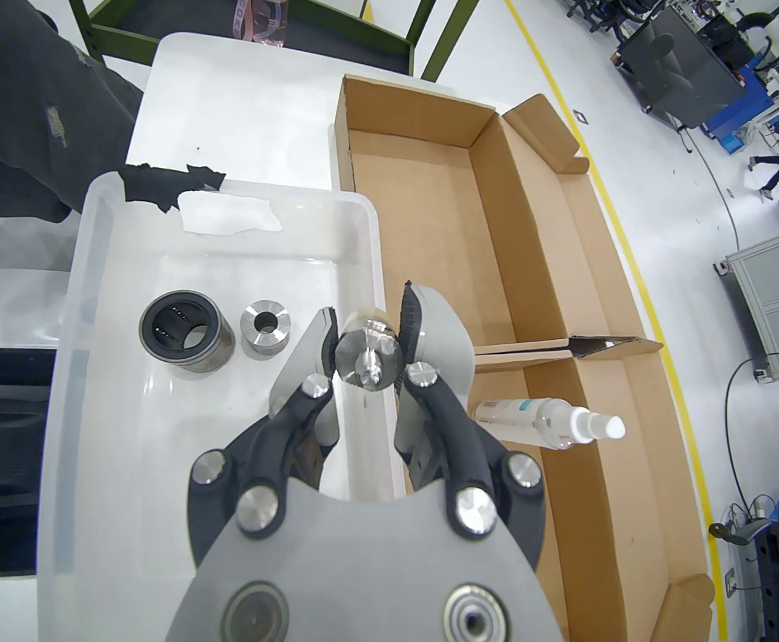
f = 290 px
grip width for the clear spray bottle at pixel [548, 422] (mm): 40
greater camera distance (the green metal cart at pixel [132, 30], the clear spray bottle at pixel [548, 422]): green metal cart
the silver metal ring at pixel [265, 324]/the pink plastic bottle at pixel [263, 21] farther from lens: pink plastic bottle
